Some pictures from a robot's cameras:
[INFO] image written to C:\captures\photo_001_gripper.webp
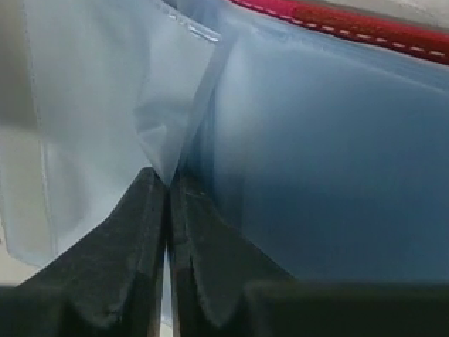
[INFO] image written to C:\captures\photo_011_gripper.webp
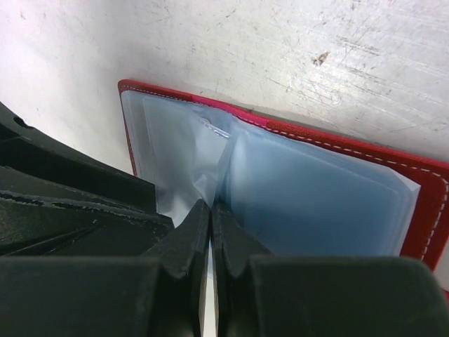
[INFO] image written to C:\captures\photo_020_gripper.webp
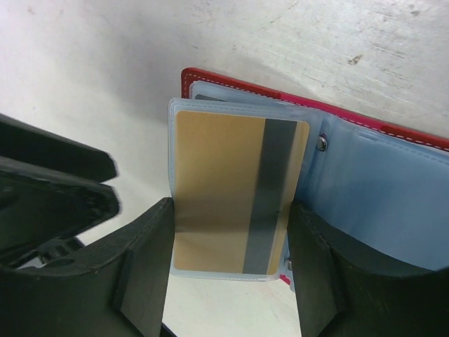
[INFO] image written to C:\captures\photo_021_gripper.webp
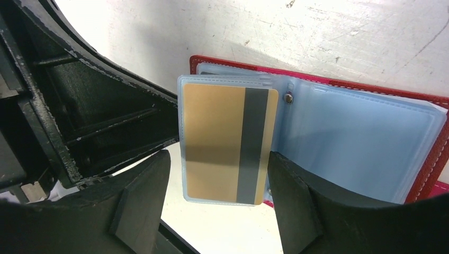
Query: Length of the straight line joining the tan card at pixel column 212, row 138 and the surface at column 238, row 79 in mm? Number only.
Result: 37
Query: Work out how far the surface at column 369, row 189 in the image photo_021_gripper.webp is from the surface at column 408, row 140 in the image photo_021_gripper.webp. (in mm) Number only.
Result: 34
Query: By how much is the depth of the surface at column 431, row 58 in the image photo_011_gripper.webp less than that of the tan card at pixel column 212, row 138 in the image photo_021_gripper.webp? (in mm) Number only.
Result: 63
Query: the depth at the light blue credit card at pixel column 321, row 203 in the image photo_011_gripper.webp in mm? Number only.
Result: 106
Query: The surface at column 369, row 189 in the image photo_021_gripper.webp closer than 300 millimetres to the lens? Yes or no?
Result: yes
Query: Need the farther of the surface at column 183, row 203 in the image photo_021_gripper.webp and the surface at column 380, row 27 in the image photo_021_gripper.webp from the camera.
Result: surface at column 183, row 203 in the image photo_021_gripper.webp
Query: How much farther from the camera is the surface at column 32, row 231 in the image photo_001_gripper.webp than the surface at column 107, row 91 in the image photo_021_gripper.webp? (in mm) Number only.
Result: 64
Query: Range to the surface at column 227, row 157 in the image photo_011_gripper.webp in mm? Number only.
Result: 127
